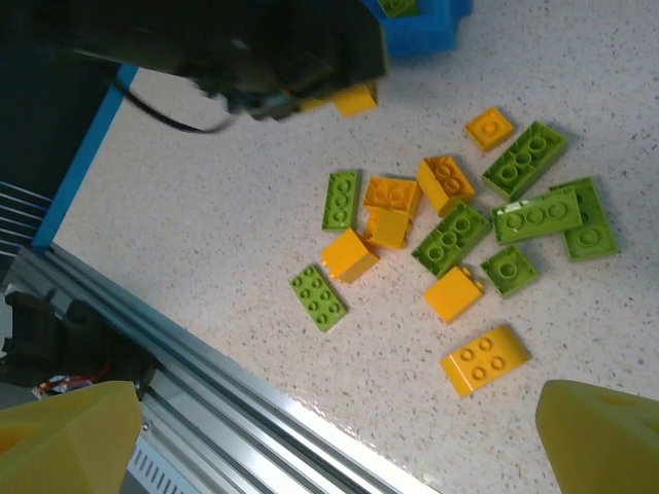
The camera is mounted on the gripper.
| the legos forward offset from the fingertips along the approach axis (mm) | 249 |
